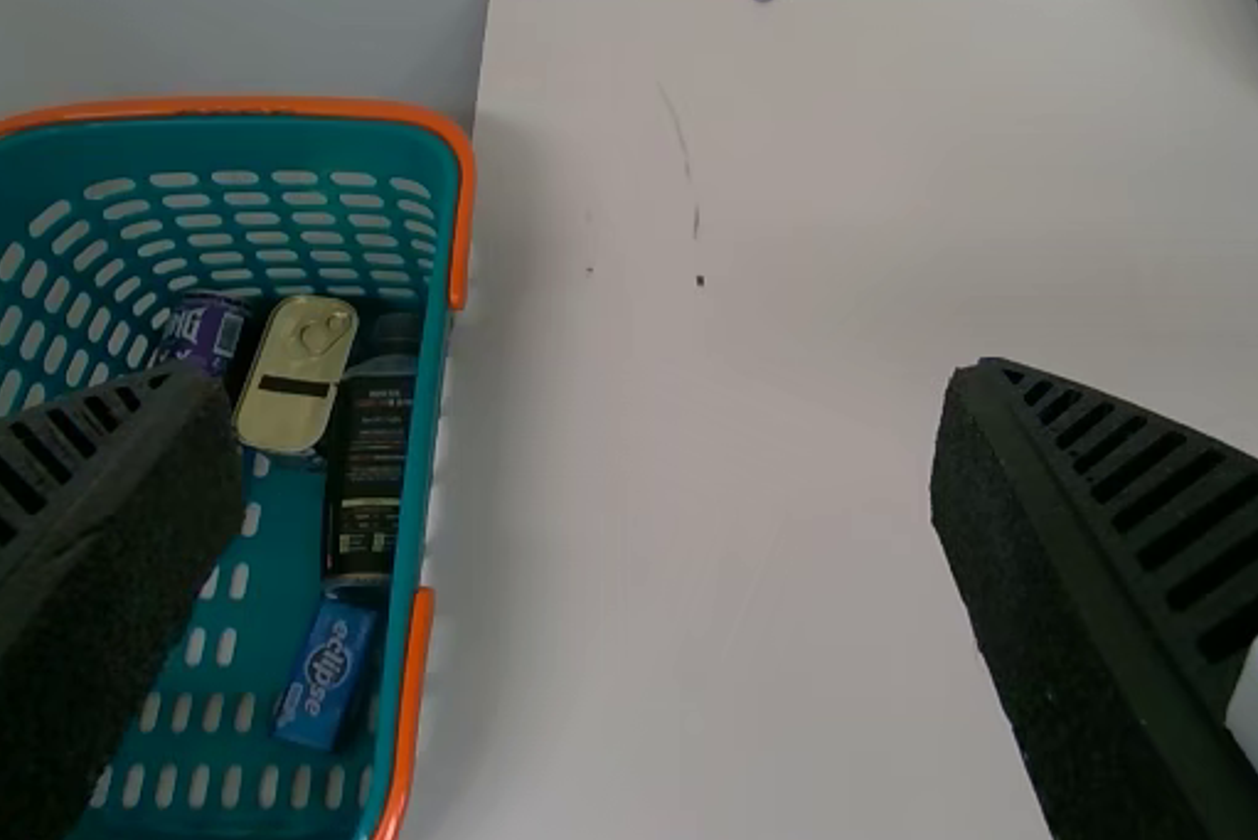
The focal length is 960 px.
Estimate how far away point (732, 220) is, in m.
0.525
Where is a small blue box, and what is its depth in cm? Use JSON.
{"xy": [336, 656], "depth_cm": 52.8}
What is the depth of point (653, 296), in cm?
50.4
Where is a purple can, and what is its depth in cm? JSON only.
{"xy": [203, 331], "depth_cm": 58.2}
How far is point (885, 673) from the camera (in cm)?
41.7
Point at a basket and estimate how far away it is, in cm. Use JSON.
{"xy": [45, 245], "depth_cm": 52.2}
